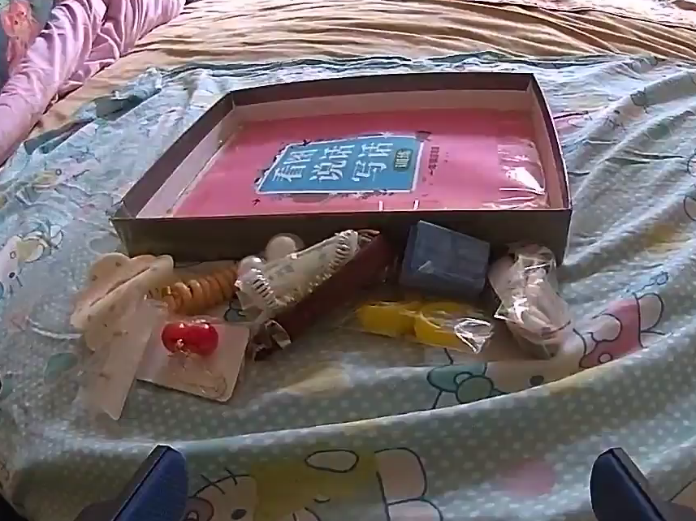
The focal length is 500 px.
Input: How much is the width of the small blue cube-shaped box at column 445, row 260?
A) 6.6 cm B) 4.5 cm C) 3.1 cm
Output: B
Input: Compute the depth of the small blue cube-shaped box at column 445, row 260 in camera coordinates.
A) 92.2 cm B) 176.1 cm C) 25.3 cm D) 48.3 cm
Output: C
